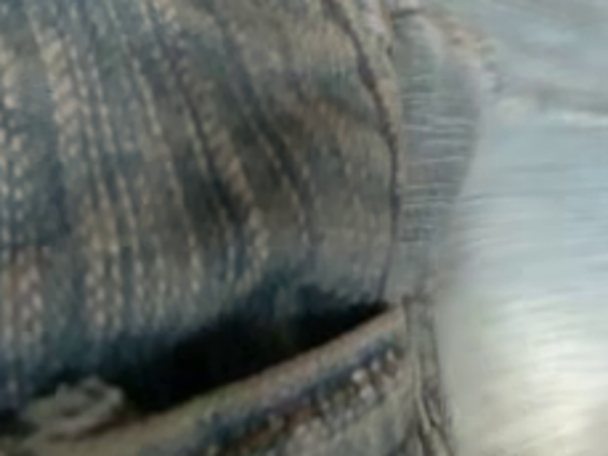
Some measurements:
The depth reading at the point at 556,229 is 33.7 cm.
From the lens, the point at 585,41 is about 31.9 cm away.
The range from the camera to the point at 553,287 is 34.4 cm.
